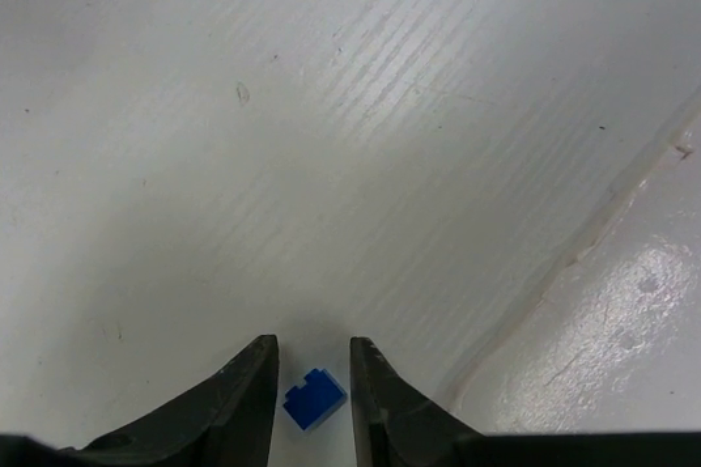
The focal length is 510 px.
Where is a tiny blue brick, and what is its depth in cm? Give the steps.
Location: (309, 403)
Endpoints: (293, 418), (333, 380)
Size in pixels = √((333 - 293)² + (418 - 380)²) = 55 px
Physical size ≈ 1.6 cm
Depth = focal length × physical size / size in pixels = 510 × 1.6 / 55 = 14.8 cm
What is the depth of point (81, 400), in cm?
16.0
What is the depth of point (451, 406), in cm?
15.1
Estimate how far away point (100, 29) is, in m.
0.167
